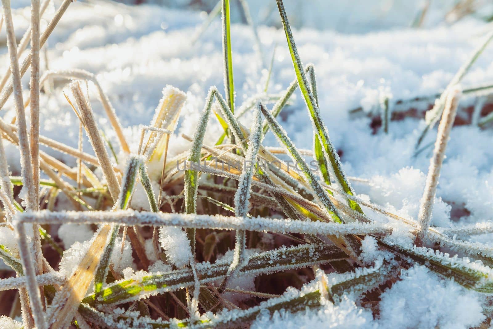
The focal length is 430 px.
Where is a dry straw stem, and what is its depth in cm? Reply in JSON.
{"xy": [437, 162], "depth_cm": 14.3}
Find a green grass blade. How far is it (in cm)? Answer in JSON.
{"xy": [215, 273], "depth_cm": 16.8}
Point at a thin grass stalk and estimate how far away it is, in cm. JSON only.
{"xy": [204, 220], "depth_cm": 14.4}
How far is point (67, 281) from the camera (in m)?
0.161
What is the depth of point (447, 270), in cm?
15.5
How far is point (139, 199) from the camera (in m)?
0.216
